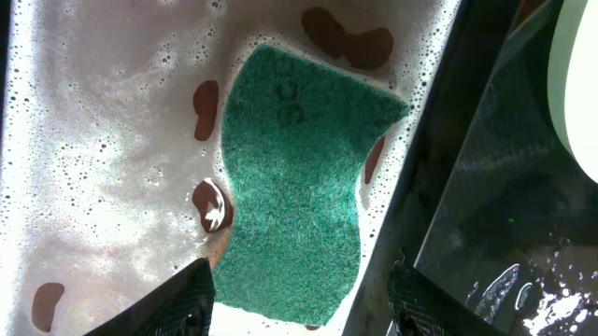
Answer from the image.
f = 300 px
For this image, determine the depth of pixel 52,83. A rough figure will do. 12 centimetres.
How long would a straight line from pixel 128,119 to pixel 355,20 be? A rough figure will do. 11 centimetres.
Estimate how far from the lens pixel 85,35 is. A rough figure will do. 12 centimetres.
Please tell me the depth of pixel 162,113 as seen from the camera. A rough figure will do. 13 centimetres.
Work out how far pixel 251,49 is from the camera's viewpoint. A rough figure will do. 13 centimetres.
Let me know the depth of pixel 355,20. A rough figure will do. 13 centimetres.
